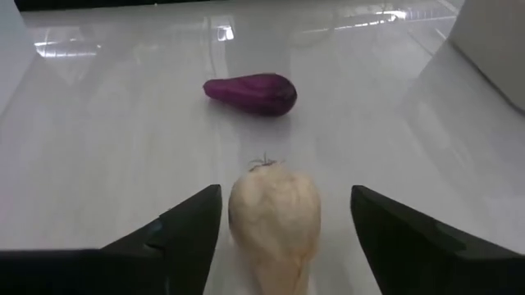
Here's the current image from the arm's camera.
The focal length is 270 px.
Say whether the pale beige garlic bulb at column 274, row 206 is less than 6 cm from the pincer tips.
yes

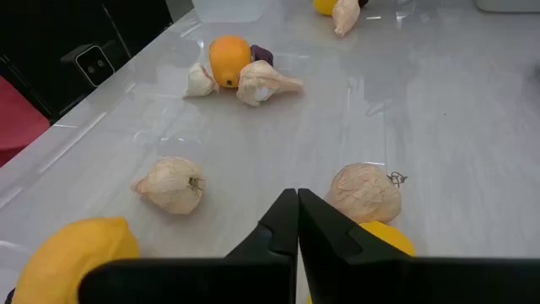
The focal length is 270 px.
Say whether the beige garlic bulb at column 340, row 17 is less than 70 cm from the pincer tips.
yes

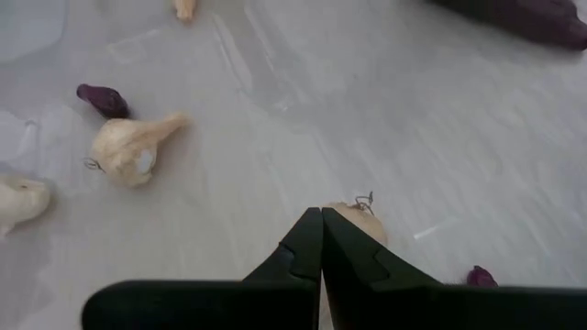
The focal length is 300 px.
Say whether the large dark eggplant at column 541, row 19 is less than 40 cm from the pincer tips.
yes

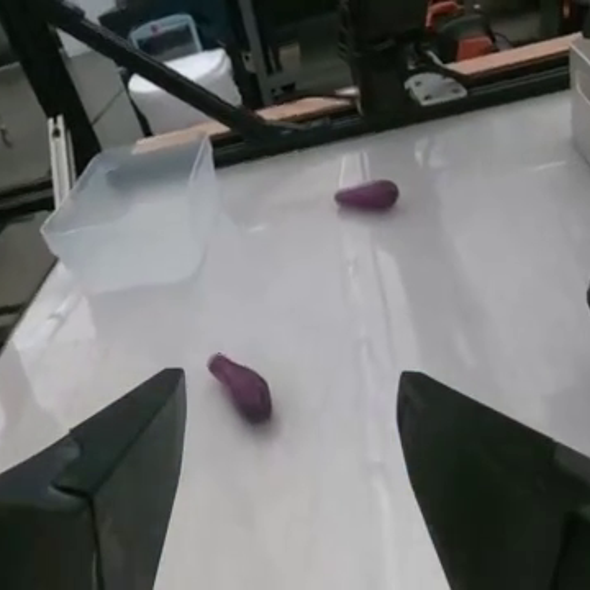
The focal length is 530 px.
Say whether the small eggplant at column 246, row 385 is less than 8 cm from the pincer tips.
no

